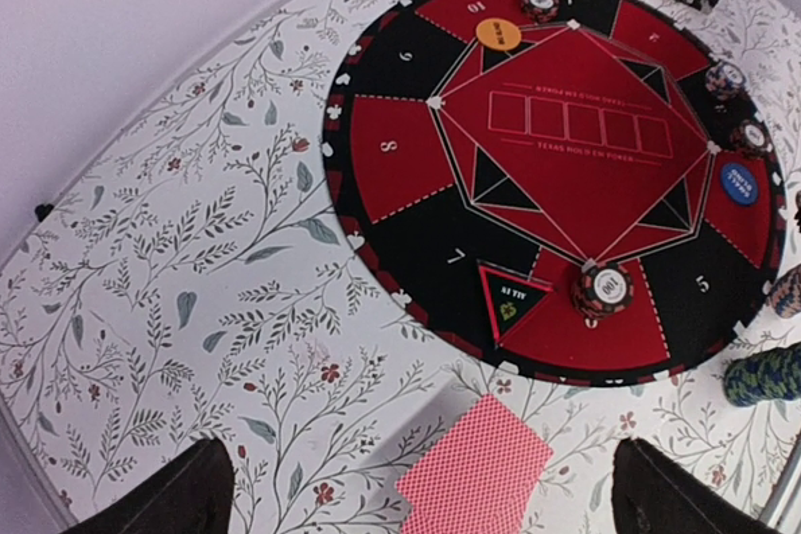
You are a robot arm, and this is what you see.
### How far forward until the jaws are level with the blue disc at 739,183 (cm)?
31

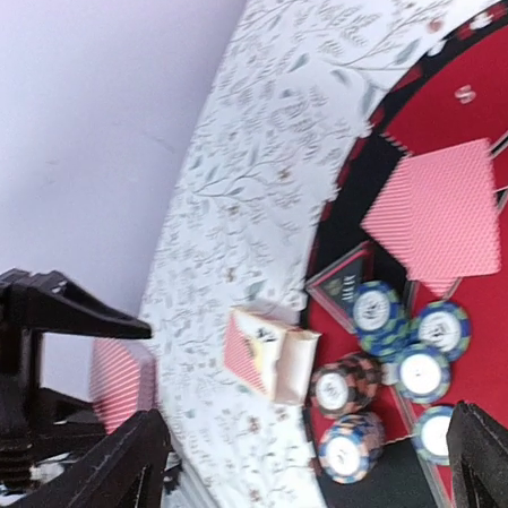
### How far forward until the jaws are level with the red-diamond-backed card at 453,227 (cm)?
15

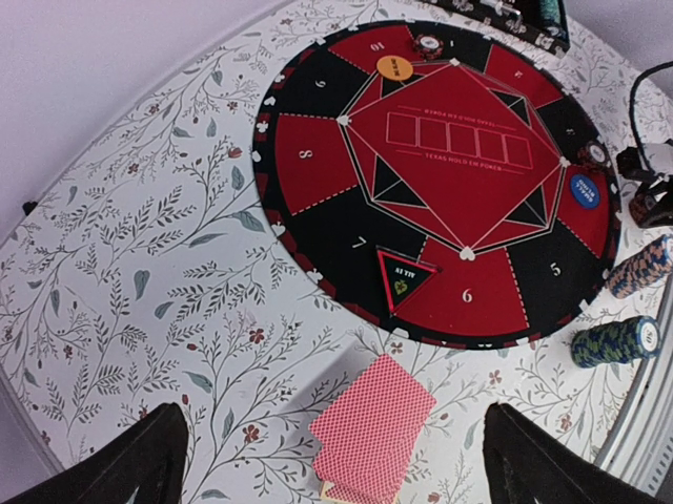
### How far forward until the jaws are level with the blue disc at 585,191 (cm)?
31

